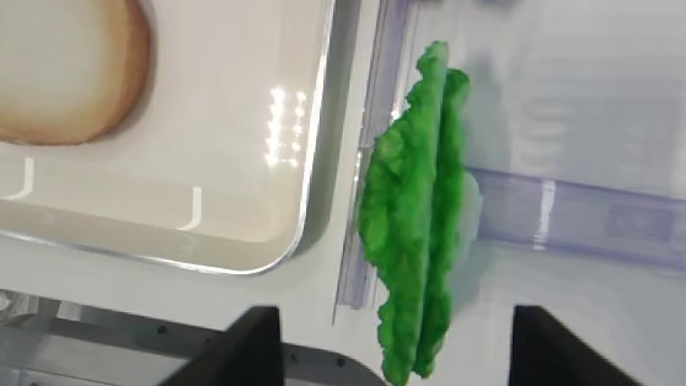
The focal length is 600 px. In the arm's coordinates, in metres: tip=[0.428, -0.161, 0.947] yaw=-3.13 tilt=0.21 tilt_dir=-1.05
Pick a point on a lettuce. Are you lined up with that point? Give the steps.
Lettuce: at (417, 223)
Going straight down, the gripper lands at: (409, 285)
Offset right in the image ≈ 0.002 m
Offset up in the image ≈ 0.017 m
Image right, in the arm's axes = (cos(yaw), sin(yaw)) = (cos(-3.13), sin(-3.13)) = (-1.000, -0.012)
Image up, in the arm's axes = (-sin(yaw), cos(yaw)) = (0.012, -1.000)
Move = offset right × image right + offset up × image up = 0.002 × (-1.000, -0.012) + 0.017 × (0.012, -1.000) = (-0.002, -0.017) m
Goal = tip + move = (0.428, -0.161) + (-0.002, -0.017) = (0.426, -0.178) m
Distance to move = √((-0.002)² + (-0.017)²) = 0.017 m
Lined up (within 0.02 m)? 0.017 < 0.02, so yes
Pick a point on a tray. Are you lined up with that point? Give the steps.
Tray: at (246, 130)
Going straight down, the gripper lands at: (409, 285)
Offset right in the image ≈ -0.088 m
Offset up in the image ≈ 0.034 m
Image right, in the arm's axes = (cos(yaw), sin(yaw)) = (cos(-3.13), sin(-3.13)) = (-1.000, -0.012)
Image up, in the arm's axes = (-sin(yaw), cos(yaw)) = (0.012, -1.000)
Move = offset right × image right + offset up × image up = -0.088 × (-1.000, -0.012) + 0.034 × (0.012, -1.000) = (0.088, -0.033) m
Goal = tip + move = (0.428, -0.161) + (0.088, -0.033) = (0.516, -0.194) m
Distance to move = √(0.088² + (-0.033)²) = 0.094 m
Lined up (within 0.02 m)? 0.094 ≥ 0.02, so no
